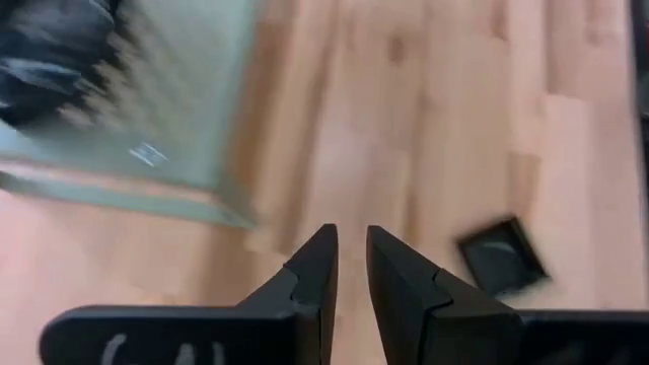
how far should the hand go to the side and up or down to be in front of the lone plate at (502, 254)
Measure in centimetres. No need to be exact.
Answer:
Right: 14 cm; down: 10 cm.
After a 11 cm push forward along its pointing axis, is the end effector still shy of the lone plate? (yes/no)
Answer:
Yes.
